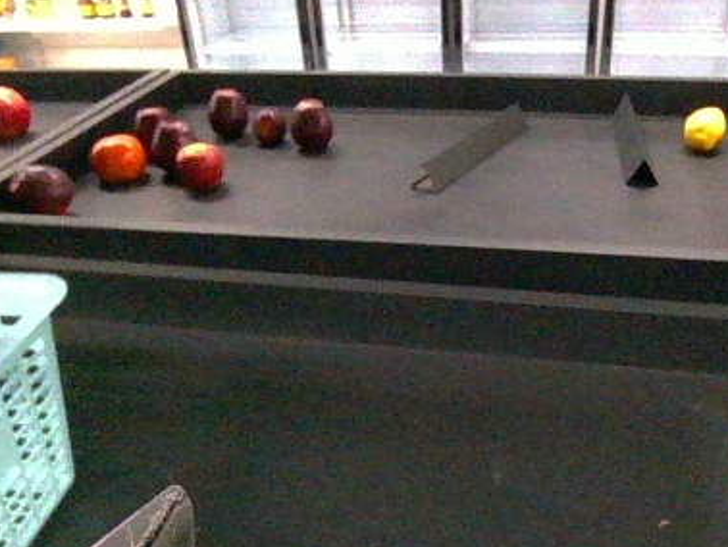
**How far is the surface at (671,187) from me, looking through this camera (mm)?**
Around 1155 mm.

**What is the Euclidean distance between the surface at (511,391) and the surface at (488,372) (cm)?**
roughly 4.0 cm

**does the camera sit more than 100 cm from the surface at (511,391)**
no

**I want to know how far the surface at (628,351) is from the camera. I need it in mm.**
Depth: 763 mm.

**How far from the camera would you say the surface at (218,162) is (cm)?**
Looks like 127.3 cm.

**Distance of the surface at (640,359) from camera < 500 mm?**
no

